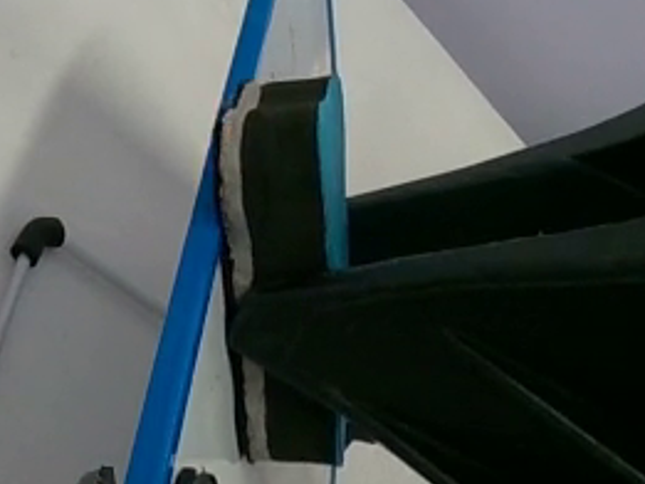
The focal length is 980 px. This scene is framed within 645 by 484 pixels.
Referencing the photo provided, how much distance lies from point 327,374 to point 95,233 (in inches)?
9.14

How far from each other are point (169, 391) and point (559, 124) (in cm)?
81.1

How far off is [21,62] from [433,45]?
46.6 centimetres

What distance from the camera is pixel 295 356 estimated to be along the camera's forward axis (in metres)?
0.172

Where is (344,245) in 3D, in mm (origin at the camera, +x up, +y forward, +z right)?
(-1, 192, 4)

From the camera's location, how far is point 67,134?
1.321 ft

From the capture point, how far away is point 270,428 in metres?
0.183

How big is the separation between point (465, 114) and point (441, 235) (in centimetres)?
60.6

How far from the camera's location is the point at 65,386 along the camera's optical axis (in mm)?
331

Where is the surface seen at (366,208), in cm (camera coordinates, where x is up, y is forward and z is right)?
(0.6, 20.1, 0.8)

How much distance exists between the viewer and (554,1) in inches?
33.37

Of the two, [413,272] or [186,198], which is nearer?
[413,272]

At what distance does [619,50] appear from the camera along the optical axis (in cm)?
86.6

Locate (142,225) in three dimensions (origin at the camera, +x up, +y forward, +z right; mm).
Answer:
(7, 411, -76)

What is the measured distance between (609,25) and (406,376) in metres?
0.744

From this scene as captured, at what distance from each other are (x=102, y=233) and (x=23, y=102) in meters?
0.062

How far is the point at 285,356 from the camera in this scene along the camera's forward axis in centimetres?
17.3

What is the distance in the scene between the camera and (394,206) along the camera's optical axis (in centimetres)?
20.0

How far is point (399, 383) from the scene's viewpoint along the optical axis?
17.0 cm
